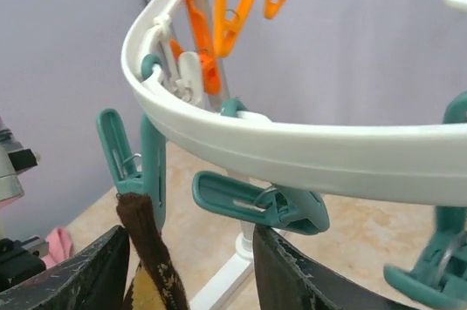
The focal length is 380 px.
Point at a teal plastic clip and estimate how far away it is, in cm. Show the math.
Location: (278, 206)
Edges: (257, 223), (264, 189)
Size in pixels = sqrt((264 - 257)^2 + (223 - 189)^2) = 35 px
Real size: about 1.3 cm
Distance = focal length * real size / size in pixels = 380 * 1.3 / 35 = 14.1 cm
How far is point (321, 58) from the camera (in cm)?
57.7
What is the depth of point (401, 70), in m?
0.503
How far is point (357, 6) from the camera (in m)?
0.492
